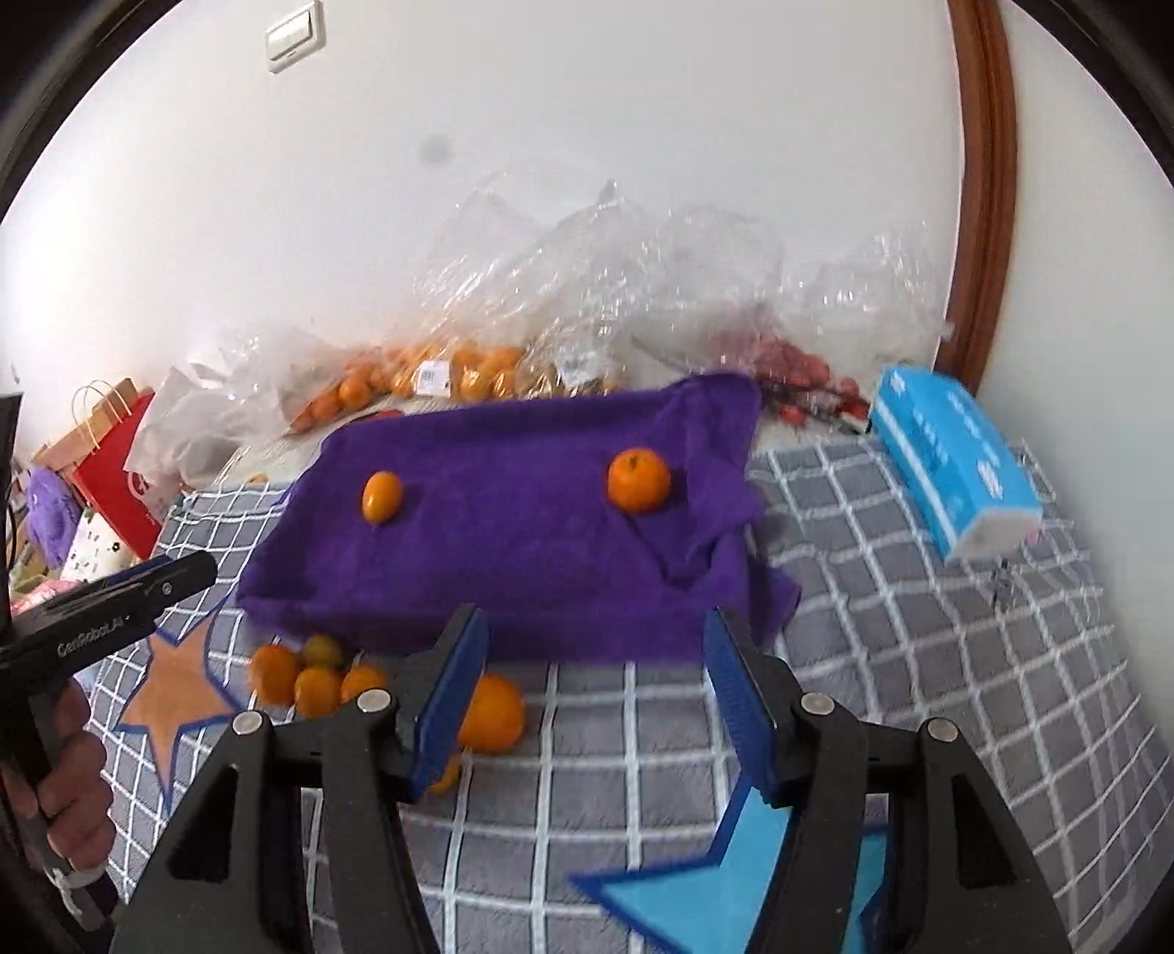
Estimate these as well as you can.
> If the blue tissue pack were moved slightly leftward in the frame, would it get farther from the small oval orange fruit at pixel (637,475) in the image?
No.
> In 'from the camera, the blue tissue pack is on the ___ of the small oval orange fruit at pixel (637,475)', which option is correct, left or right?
Right.
